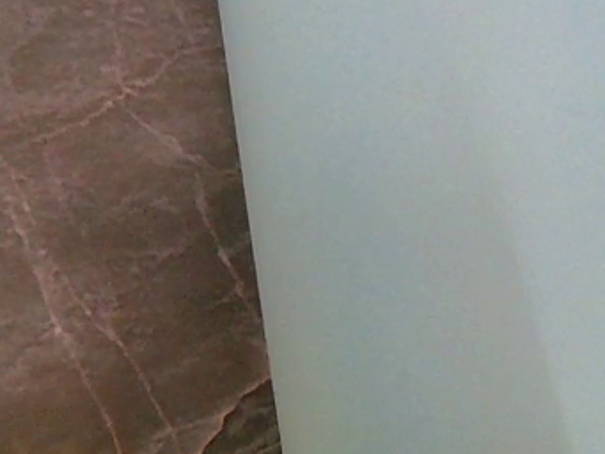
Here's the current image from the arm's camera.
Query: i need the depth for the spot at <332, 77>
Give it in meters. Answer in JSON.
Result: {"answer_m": 0.080}
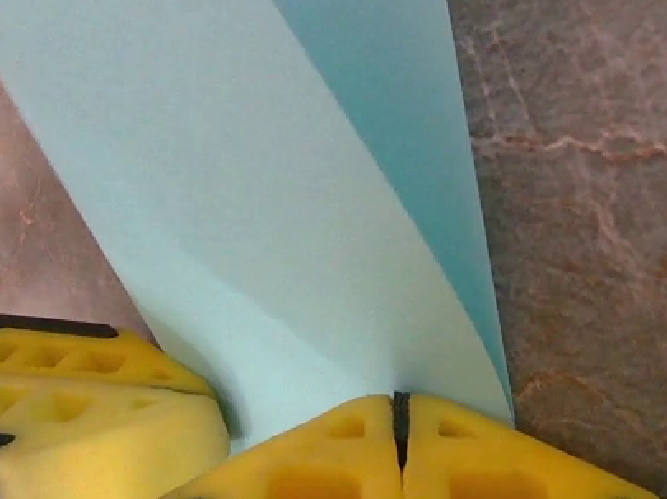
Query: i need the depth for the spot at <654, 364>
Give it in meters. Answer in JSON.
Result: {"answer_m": 0.065}
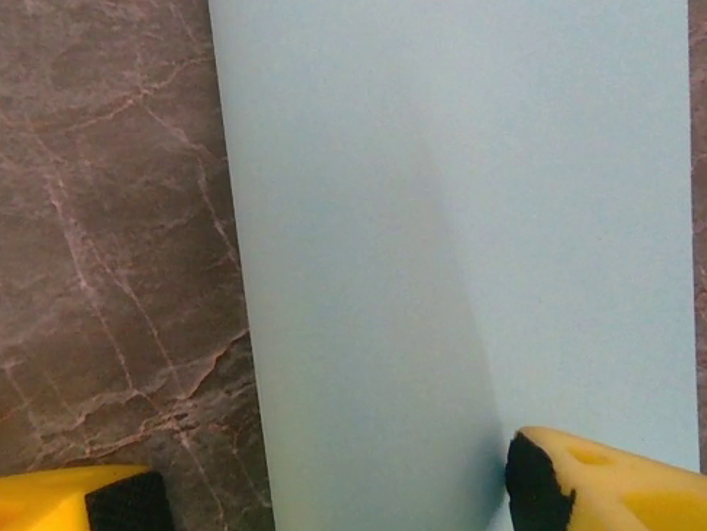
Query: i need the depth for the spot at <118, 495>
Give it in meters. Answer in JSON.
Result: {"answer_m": 0.084}
